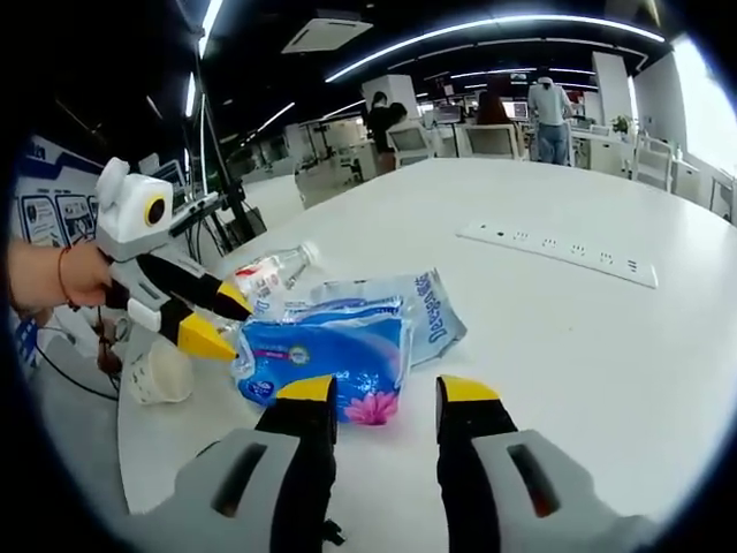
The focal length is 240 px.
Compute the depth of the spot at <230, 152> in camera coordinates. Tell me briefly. Its depth is about 3.99 metres.
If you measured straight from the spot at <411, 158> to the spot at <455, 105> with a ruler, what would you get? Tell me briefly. Approximately 1.24 metres.
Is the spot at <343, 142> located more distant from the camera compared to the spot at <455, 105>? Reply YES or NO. YES
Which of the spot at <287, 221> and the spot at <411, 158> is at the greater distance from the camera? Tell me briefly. The spot at <411, 158> is further.
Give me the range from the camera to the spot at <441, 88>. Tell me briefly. It's roughly 2.54 metres from the lens.
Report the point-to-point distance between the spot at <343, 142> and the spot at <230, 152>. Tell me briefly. About 2.50 metres apart.
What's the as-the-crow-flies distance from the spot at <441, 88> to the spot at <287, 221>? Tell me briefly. Best guess: 3.22 metres.
